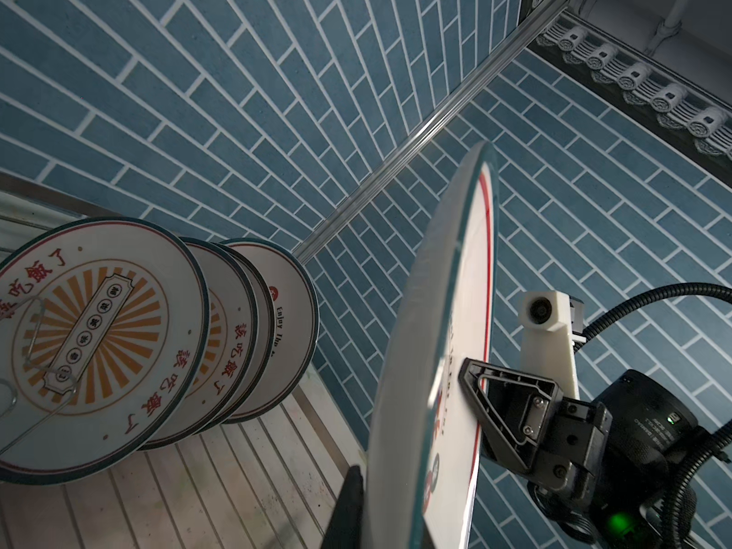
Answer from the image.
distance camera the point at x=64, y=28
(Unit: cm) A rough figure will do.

It's 34 centimetres away.

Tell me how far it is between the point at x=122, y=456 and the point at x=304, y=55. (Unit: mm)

I get 526 millimetres.

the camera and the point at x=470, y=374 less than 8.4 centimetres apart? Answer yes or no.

no

